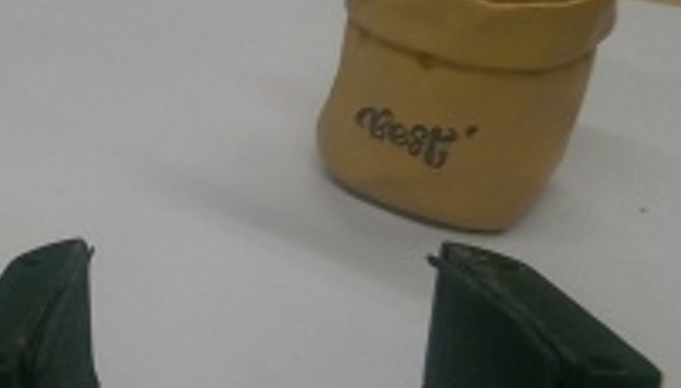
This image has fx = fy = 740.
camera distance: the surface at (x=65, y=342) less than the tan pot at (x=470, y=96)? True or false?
true
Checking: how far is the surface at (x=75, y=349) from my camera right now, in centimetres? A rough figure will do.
It's about 9 centimetres away.
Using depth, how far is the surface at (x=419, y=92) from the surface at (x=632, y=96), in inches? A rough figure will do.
Looks like 6 inches.
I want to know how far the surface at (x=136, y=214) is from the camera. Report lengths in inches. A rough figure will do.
Roughly 10 inches from the viewpoint.
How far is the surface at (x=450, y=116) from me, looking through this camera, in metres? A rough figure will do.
It's roughly 0.23 metres from the lens.
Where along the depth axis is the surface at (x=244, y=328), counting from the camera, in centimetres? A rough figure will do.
Close to 21 centimetres.
